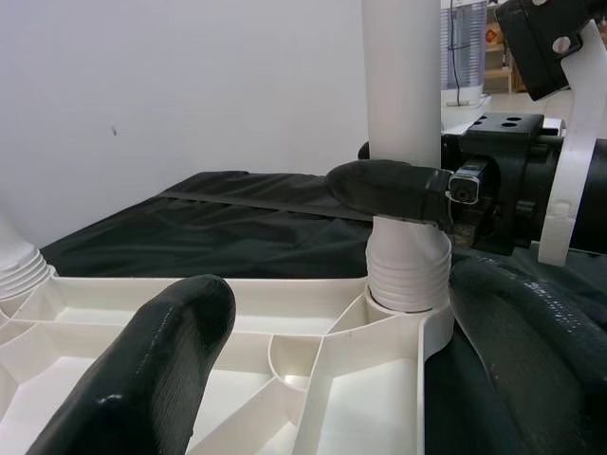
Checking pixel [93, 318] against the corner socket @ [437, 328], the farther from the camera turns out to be pixel [93, 318].
